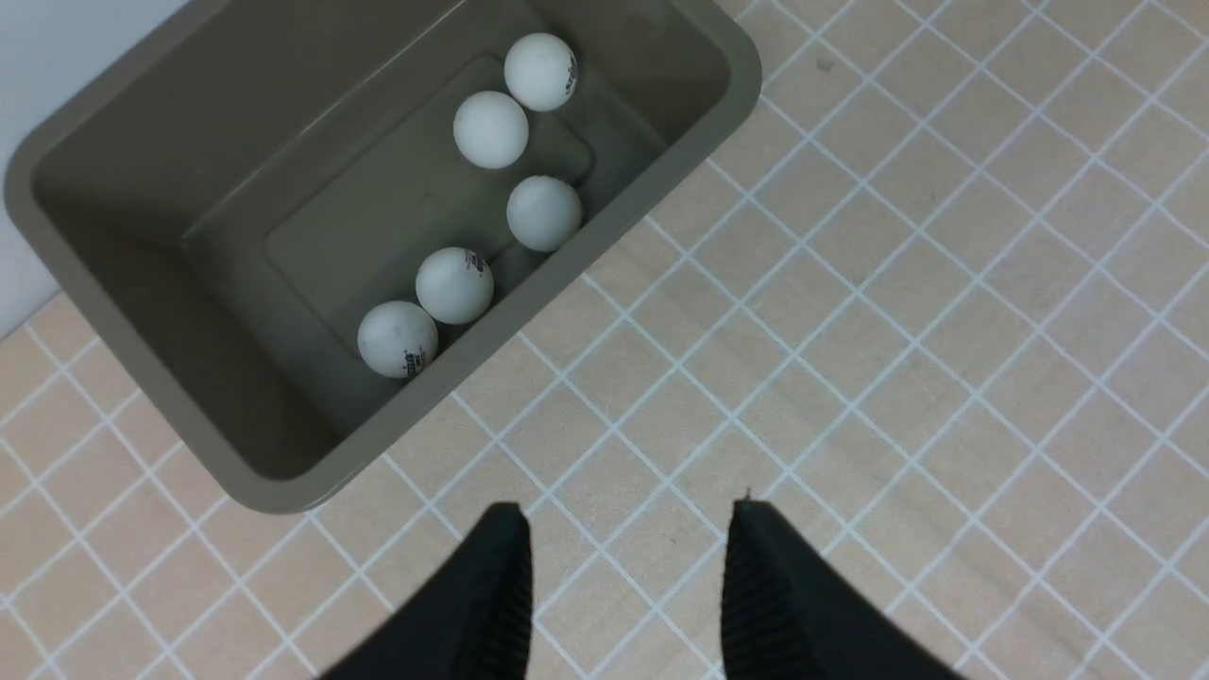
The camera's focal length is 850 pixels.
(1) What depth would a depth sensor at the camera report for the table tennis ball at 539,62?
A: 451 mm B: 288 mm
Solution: A
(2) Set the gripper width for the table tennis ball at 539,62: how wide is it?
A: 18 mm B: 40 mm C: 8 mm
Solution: B
